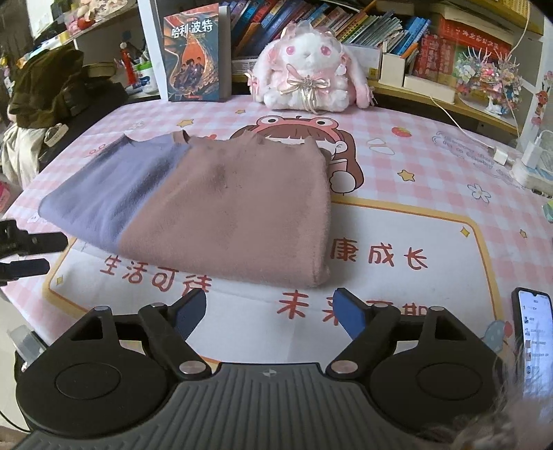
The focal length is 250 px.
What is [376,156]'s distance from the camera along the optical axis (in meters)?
0.333

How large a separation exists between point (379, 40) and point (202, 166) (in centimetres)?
48.5

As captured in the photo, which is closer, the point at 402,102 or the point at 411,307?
the point at 411,307

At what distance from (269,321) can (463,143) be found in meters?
0.472

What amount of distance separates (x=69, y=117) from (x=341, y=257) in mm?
759

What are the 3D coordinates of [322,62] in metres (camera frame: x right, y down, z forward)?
(0.095, -0.287, 0.369)

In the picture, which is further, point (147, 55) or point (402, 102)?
point (147, 55)

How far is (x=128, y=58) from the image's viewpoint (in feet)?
1.744

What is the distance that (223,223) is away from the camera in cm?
24.0

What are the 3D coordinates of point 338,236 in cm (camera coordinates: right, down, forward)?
(6.9, 0.6, 24.5)

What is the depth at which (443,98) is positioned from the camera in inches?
15.95

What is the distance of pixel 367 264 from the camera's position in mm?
221

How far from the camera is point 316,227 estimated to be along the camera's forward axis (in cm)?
22.8

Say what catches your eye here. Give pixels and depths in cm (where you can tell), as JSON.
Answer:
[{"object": "plush rabbit", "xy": [307, 70], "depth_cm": 38.2}, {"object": "pink checked table mat", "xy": [415, 179], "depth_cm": 29.7}, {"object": "phone", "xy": [534, 339]}, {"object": "upright book", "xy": [196, 54], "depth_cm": 45.3}]

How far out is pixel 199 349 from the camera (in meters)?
0.182

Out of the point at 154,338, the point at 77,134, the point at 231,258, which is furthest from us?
the point at 77,134

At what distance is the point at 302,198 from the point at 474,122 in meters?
0.514

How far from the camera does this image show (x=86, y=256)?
250 mm
